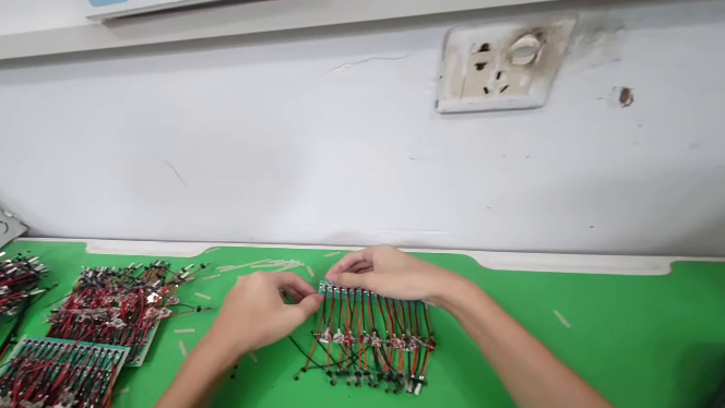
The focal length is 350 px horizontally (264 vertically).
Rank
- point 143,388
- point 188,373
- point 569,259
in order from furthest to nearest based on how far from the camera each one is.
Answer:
point 569,259
point 143,388
point 188,373

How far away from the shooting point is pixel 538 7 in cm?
27.8

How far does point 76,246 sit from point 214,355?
394mm

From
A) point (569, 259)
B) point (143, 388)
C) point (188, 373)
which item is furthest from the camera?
point (569, 259)

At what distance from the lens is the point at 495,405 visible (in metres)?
0.291

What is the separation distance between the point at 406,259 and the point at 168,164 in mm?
315

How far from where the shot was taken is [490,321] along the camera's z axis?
277 mm

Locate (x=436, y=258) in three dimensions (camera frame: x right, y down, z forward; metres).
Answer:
(0.088, 0.089, 0.445)

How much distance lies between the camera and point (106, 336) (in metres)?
0.316

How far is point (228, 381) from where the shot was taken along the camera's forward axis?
29.6 cm

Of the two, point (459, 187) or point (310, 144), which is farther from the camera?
point (459, 187)

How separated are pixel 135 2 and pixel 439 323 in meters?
0.449

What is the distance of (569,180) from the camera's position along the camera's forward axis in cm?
40.4

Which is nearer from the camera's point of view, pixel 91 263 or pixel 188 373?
pixel 188 373

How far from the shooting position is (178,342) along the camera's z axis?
32.7cm

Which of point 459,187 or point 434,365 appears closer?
point 434,365

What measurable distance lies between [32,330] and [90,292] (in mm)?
78

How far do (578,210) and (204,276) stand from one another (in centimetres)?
45.3

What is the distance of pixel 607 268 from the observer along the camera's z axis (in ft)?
1.435

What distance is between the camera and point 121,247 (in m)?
0.462

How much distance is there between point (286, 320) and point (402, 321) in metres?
0.122

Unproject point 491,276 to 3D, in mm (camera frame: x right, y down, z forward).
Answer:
(144, 112, 423)

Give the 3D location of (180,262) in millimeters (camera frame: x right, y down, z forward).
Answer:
(-248, 105, 431)
